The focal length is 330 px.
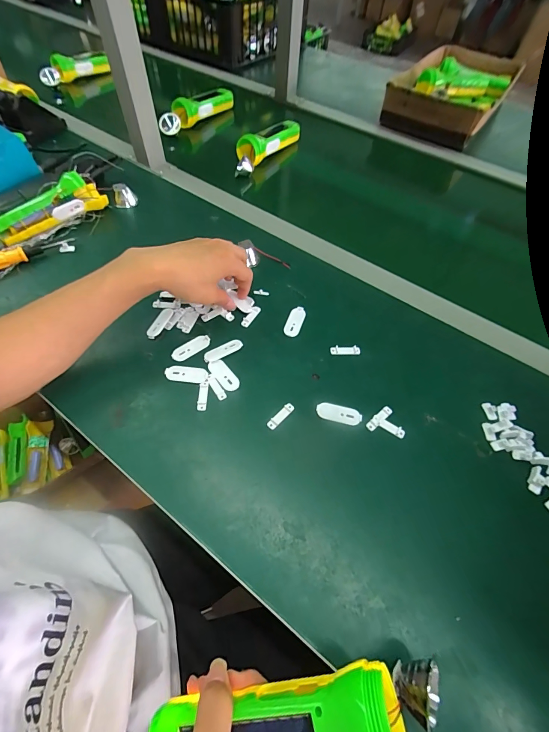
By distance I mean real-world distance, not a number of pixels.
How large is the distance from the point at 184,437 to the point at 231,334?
0.471 feet

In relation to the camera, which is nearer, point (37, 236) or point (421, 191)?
point (37, 236)

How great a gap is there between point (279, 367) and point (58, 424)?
68.9 centimetres

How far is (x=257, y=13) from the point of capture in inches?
39.21

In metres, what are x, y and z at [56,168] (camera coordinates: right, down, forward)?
(-0.369, -0.335, 0.565)

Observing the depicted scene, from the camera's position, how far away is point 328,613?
0.278 meters

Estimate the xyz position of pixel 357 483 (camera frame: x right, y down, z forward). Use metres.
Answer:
(0.087, 0.123, 0.349)

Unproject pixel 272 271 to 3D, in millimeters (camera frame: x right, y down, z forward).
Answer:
(-4, -143, 503)

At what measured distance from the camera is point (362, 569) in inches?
12.03

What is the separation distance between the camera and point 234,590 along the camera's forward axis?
1.689 feet

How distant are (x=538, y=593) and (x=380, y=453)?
173 mm

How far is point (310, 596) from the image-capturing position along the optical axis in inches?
11.23

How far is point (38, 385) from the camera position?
0.342 m

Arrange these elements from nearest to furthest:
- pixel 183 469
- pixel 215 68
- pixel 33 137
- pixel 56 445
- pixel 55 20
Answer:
pixel 183 469, pixel 33 137, pixel 56 445, pixel 215 68, pixel 55 20

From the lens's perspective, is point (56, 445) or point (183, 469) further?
point (56, 445)

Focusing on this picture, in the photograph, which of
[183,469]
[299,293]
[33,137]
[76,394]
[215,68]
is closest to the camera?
[183,469]

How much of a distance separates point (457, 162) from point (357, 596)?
0.925 m

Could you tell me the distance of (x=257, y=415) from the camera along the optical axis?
372 millimetres

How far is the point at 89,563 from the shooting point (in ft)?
1.098

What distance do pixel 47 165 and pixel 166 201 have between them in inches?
8.21

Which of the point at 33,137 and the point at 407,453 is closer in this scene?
the point at 407,453

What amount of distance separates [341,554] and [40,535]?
289 millimetres

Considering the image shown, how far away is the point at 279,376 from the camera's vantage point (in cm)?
40.2
